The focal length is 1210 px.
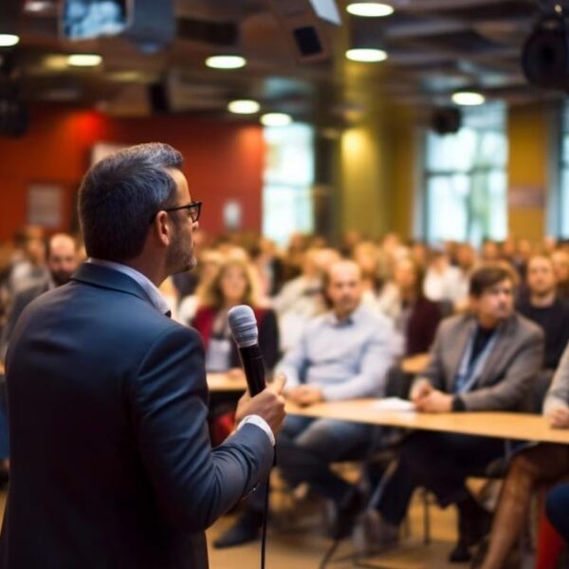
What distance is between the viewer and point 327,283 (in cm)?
638

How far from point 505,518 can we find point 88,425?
11.2 ft

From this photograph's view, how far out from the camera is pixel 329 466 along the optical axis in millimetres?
5836

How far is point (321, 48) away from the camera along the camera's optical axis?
19.3ft

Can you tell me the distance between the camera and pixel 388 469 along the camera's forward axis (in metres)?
6.02

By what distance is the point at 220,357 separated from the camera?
22.3 feet

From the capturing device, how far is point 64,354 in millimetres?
1932

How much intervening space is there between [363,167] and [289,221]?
1804mm

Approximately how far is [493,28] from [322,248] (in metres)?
2.98

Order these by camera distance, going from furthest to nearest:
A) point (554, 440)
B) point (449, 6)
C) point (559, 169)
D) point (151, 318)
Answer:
point (559, 169) → point (449, 6) → point (554, 440) → point (151, 318)

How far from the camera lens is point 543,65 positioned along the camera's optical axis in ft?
20.2

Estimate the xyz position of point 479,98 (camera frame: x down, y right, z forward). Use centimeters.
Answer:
(-202, 211, 1309)

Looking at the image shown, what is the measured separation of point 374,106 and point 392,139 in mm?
5301

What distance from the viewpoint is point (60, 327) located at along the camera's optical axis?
196 centimetres

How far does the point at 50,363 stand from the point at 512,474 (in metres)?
3.40

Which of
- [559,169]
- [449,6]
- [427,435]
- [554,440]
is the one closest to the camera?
[554,440]

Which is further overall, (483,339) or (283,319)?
(283,319)

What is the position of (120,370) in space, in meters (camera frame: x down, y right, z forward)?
(0.13, -0.25, 1.87)

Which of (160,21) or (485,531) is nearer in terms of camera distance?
(485,531)

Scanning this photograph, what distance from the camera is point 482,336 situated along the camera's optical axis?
5633mm

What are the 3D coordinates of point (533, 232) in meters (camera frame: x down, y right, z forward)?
(-0.80, 3.88, 18.81)

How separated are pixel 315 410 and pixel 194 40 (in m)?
4.62

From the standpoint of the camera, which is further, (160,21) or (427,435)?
(160,21)
